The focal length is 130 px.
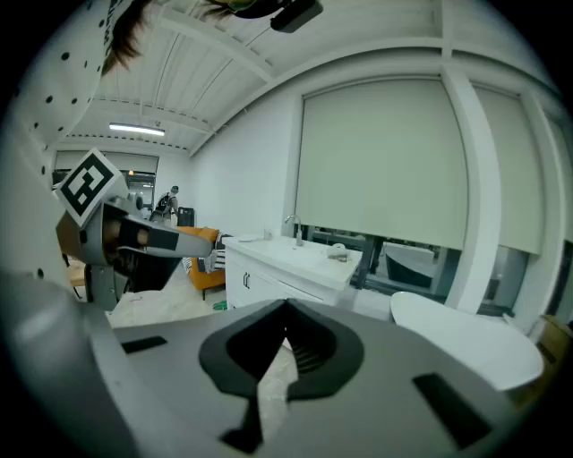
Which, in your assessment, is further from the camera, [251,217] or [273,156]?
[251,217]

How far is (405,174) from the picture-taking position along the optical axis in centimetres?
81.0

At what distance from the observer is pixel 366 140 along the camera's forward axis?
0.963 meters

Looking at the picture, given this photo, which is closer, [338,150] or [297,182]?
[338,150]

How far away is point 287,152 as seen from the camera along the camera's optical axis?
4.188ft

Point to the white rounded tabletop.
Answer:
(465, 339)

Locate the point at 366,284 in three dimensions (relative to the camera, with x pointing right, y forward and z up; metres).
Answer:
(0.742, 1.119, -0.530)

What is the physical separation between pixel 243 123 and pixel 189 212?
8.493 ft

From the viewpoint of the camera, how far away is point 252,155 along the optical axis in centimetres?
162.0

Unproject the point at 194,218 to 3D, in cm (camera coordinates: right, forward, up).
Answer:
(-247.4, 316.6, 27.1)

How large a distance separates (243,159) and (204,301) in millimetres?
1905

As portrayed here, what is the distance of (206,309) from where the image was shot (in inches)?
46.08

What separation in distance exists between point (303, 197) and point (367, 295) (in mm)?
1129

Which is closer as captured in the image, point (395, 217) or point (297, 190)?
point (395, 217)

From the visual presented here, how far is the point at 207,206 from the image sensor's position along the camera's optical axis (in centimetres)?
256.5

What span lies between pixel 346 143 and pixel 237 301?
174.9 cm

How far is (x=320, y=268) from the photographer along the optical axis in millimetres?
700

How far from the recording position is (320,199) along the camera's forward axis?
1.272 meters
